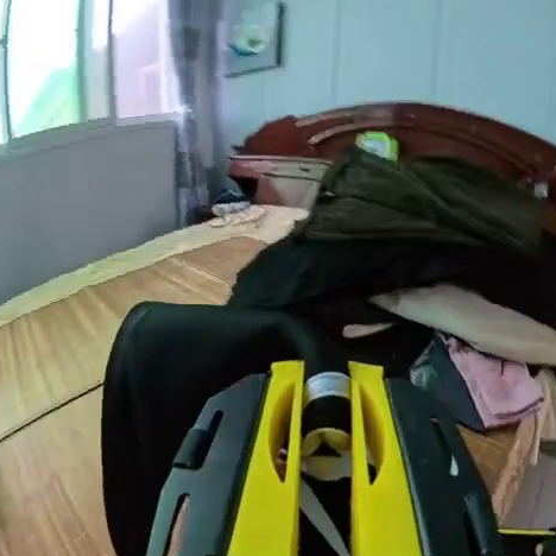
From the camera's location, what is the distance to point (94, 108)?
89.96 inches

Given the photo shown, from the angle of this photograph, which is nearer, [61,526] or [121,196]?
[61,526]

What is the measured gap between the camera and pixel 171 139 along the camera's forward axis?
8.822ft

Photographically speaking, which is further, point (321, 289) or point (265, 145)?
point (265, 145)

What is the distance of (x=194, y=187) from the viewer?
9.244ft

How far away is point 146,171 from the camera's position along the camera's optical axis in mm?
2609

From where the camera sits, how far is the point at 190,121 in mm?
2711

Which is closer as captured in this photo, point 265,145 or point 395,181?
point 395,181

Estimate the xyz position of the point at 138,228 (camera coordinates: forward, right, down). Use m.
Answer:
(2.663, -1.125, -0.438)

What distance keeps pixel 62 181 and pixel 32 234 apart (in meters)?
0.420

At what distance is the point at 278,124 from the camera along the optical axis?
2257 millimetres

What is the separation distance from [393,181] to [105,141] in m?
2.341

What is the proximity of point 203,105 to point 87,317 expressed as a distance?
2.285m

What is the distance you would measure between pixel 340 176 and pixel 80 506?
37.37 inches

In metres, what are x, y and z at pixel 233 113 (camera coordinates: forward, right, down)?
(2.628, -0.375, -1.342)

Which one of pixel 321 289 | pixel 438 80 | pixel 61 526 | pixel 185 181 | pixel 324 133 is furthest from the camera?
pixel 185 181

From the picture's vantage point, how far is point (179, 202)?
2797 mm

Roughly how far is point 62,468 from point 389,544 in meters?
0.742

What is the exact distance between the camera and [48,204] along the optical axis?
6.975ft

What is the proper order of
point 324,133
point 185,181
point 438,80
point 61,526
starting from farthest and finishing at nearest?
point 185,181
point 324,133
point 438,80
point 61,526

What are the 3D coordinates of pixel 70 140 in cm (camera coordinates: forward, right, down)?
(214.4, -147.7, -106.4)

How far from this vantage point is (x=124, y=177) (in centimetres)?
249.1

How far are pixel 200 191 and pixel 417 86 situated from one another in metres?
1.872
